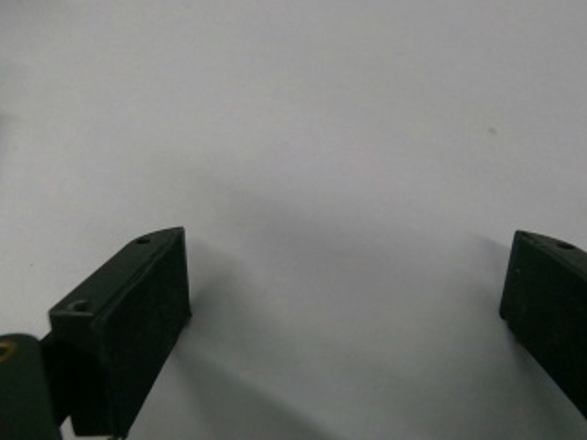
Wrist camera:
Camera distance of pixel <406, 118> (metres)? 0.131 metres
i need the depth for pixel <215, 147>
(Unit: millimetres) 127 millimetres
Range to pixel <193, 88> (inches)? 5.5 inches
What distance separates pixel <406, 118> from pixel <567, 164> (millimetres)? 52 millimetres
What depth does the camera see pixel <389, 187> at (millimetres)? 118 millimetres
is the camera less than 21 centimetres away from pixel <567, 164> yep
